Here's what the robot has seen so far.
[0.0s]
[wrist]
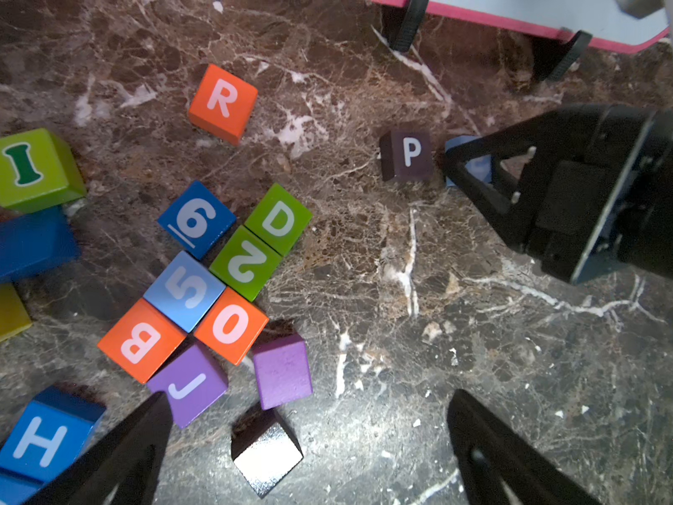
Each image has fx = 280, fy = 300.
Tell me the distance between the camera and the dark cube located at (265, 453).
The dark cube located at (265, 453) is at a depth of 6 in.

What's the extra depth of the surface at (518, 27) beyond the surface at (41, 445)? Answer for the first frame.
From the camera, the surface at (518, 27) is more distant than the surface at (41, 445) by 4 in.

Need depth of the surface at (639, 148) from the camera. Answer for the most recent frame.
The camera is separated from the surface at (639, 148) by 5 in.

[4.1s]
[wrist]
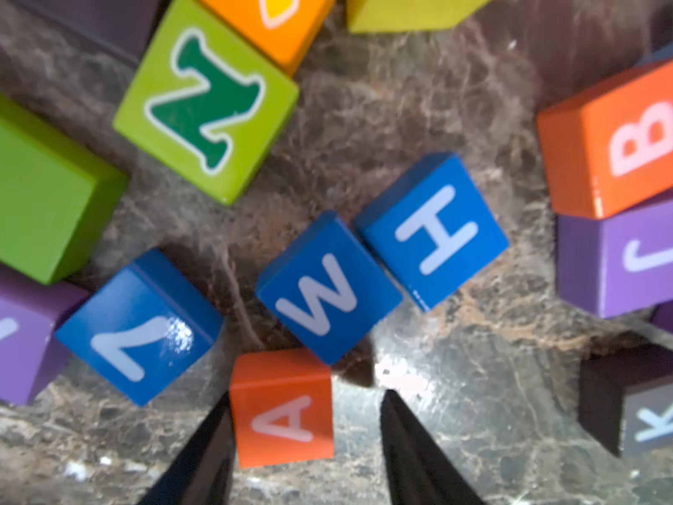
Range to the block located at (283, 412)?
From where the picture was taken, the block located at (283, 412) is about 3 in away.

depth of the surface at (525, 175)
The distance from the camera to the surface at (525, 175) is 4 in.

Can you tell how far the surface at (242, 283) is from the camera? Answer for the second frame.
The photo places the surface at (242, 283) at a depth of 3 in.

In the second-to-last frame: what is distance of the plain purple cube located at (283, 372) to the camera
The estimated depth of the plain purple cube located at (283, 372) from the camera is 6 in.

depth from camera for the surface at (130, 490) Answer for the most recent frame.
In camera coordinates, the surface at (130, 490) has a depth of 4 in.

